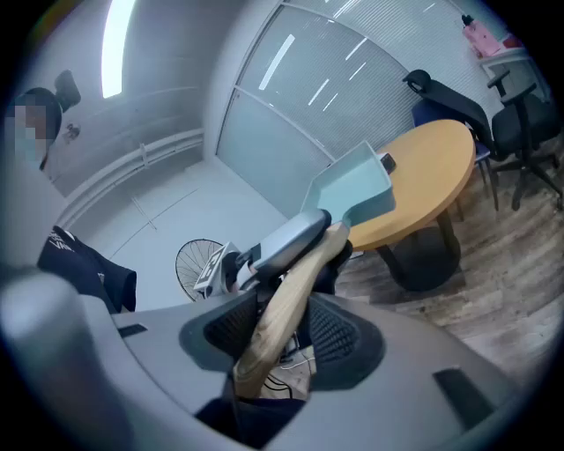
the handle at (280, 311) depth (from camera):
9 cm
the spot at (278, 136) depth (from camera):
134 cm
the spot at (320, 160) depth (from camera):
132 cm
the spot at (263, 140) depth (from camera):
145 cm
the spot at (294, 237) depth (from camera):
10 cm
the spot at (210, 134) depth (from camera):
168 cm
